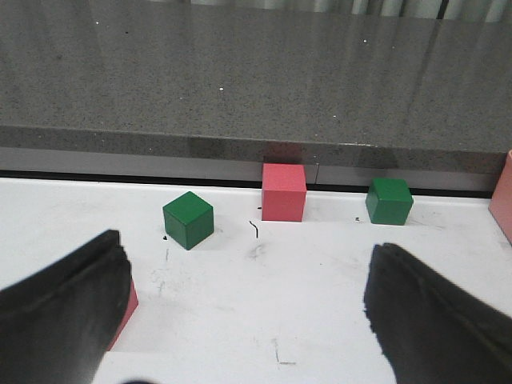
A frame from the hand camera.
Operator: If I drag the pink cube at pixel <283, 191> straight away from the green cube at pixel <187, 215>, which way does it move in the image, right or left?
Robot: right
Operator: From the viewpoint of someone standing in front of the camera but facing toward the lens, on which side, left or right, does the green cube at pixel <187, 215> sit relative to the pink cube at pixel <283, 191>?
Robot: right
